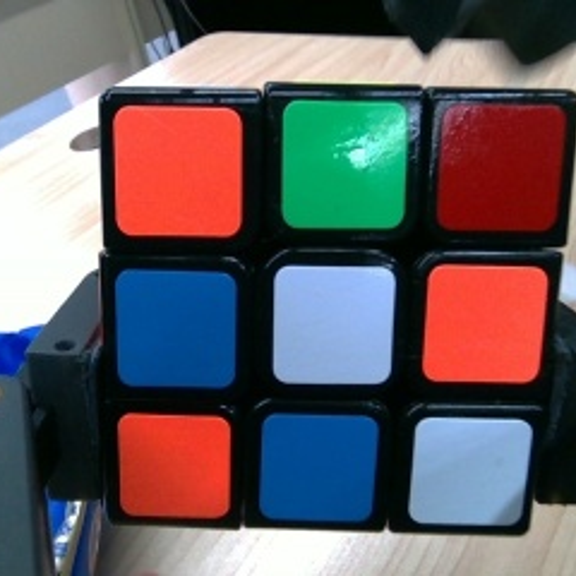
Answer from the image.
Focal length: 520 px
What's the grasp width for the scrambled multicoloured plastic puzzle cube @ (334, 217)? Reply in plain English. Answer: Probably around 2.4 inches.
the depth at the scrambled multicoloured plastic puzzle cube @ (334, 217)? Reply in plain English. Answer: Roughly 2.7 inches from the viewpoint.
